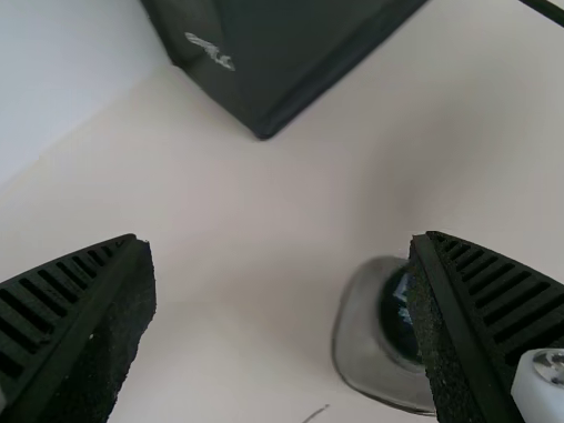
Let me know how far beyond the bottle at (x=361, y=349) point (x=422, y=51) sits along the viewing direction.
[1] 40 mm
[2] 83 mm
[2] 83 mm
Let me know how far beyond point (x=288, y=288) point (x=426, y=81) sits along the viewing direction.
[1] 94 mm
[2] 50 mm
[2] 50 mm
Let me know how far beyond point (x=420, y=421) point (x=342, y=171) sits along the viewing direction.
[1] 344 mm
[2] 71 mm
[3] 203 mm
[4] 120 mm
[2] 71 mm
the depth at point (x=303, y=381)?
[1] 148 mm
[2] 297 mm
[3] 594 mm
[2] 297 mm
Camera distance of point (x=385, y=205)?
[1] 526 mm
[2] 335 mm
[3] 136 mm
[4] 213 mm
[2] 335 mm
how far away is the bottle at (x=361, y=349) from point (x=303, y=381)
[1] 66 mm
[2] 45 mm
[2] 45 mm
